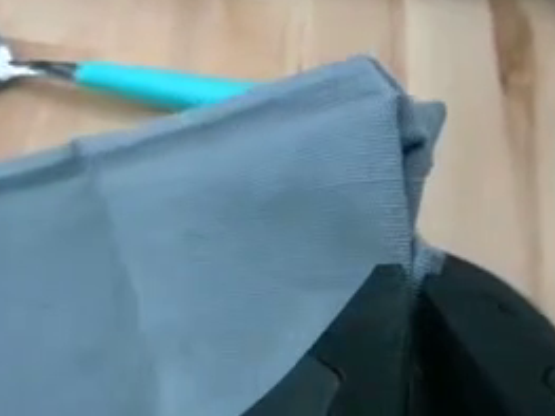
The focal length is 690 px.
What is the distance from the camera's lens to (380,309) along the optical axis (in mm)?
88

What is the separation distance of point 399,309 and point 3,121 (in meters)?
0.222

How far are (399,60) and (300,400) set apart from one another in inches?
10.18

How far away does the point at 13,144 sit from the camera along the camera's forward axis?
26.5cm

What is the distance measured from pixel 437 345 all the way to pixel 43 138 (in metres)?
0.214

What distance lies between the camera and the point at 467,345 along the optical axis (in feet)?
0.251

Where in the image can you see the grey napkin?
(74,298)

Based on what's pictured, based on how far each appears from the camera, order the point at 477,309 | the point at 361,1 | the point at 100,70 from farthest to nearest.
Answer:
the point at 361,1 > the point at 100,70 > the point at 477,309

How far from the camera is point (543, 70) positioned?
30.9 centimetres

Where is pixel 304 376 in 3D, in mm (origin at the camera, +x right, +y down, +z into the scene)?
(3, 17, 70)

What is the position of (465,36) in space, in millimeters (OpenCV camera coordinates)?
(90, -82, 316)

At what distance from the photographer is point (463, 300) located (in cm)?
8.9

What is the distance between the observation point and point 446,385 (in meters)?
0.084

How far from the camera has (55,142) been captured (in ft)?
0.875

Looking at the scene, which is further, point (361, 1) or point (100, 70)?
point (361, 1)

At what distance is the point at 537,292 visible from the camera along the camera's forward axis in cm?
25.2

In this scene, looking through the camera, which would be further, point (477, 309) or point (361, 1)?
point (361, 1)
